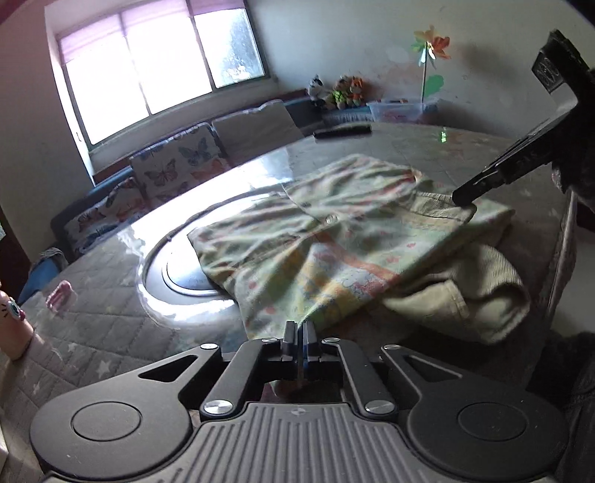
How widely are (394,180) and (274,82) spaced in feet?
9.663

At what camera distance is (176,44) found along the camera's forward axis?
6.333 feet

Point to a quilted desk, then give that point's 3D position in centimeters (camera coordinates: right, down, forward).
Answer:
[97, 327], at (-25.6, 8.4, 27.3)

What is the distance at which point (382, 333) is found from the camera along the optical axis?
0.175 metres

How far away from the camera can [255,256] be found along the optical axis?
30.1 centimetres

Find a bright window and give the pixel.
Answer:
(156, 71)

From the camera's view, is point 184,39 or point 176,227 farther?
point 184,39

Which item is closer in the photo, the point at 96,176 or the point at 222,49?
the point at 96,176

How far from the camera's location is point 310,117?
2.109 m

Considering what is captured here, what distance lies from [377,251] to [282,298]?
3.54 inches

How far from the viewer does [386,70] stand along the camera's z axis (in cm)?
159.9

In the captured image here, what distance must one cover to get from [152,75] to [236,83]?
0.909 meters

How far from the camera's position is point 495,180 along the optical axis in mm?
175

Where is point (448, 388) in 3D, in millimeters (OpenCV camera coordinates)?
(41, 35, 63)

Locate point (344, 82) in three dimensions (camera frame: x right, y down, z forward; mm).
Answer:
(363, -1455, 1893)

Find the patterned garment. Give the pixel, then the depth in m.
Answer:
(335, 238), 0.258 m

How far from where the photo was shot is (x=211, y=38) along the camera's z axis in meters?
2.098

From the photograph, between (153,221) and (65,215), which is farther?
(65,215)

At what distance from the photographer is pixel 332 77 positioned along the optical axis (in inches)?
79.56

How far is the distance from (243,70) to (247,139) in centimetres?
139.4
